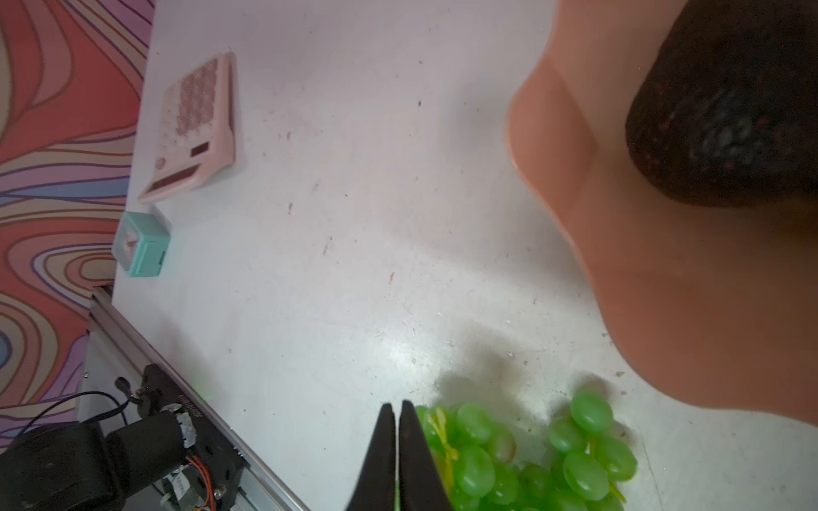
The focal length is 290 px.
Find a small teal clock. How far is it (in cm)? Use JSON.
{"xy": [142, 243], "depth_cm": 34.4}
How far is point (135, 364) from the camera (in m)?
0.405
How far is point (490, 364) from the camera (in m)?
0.188
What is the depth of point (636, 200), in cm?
13.3
